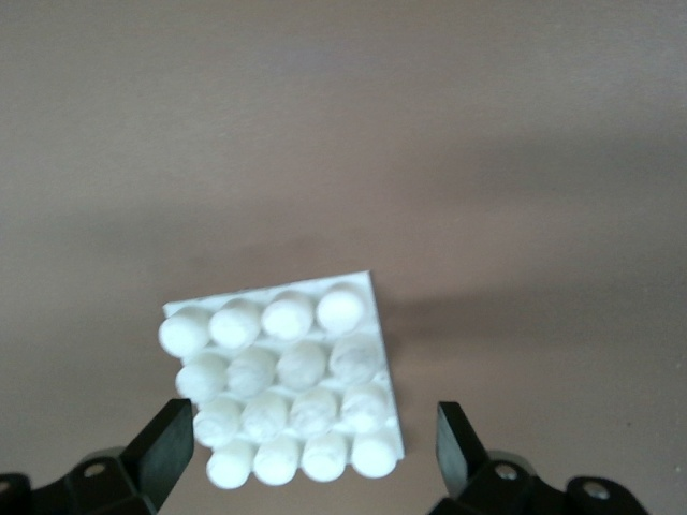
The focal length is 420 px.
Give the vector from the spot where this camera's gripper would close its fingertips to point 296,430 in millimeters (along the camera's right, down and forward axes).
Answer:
(-19, 44, 87)

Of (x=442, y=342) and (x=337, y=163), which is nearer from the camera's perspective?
(x=337, y=163)

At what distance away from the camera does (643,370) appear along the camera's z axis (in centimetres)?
23.6

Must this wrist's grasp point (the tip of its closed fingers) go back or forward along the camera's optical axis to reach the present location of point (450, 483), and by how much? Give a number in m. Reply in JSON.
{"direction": "back", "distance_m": 0.036}

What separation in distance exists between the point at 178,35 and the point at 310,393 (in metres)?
0.211

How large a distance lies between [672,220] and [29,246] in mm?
370

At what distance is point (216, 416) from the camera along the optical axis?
254mm

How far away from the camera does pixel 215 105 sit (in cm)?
22.2

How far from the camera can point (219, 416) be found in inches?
10.01

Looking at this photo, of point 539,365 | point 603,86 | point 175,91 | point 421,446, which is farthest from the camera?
point 421,446

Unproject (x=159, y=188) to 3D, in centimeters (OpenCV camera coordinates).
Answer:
(-10.7, -4.1, 23.8)

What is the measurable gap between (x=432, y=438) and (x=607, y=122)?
20.7cm

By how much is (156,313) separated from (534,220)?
0.231 m

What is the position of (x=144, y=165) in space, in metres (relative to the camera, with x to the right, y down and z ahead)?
(-0.115, -0.053, 0.235)

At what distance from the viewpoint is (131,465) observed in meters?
0.113

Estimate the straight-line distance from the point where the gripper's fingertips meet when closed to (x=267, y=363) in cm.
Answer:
9.3

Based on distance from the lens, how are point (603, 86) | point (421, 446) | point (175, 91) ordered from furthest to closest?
point (421, 446) → point (175, 91) → point (603, 86)

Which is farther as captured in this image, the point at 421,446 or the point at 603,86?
the point at 421,446

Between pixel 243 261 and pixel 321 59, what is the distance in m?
0.119

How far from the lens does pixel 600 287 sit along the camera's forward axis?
0.741 feet

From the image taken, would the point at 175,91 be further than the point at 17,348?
No

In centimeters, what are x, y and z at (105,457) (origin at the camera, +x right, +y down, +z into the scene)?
(-6.5, 5.3, 11.1)

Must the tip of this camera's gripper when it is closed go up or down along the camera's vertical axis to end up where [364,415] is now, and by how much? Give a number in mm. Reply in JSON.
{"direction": "down", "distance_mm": 31}

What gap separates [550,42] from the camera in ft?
0.645

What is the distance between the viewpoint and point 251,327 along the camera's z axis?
0.237 metres

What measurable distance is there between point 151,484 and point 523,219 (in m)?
0.201

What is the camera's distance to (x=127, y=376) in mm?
277
